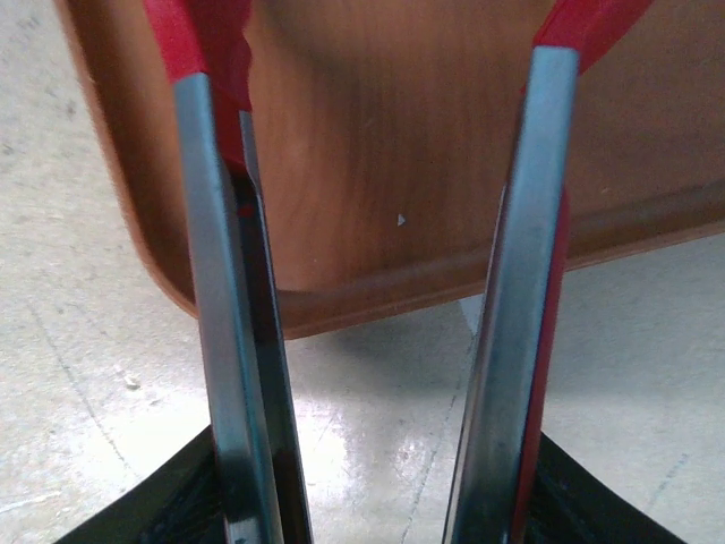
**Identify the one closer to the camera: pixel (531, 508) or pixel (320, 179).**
Pixel (531, 508)

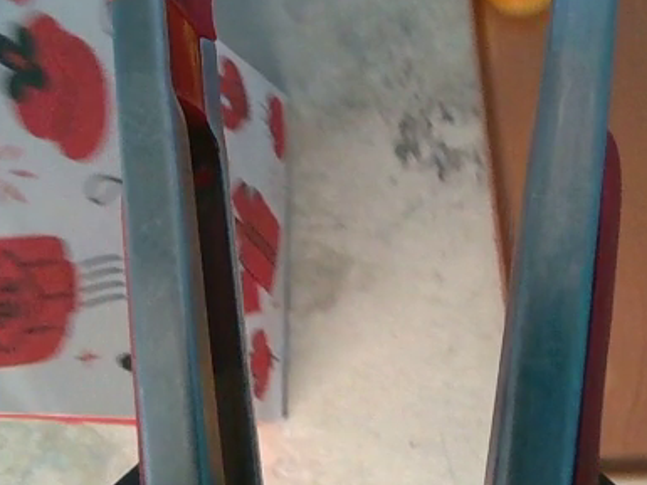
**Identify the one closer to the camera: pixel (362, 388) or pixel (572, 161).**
Pixel (572, 161)

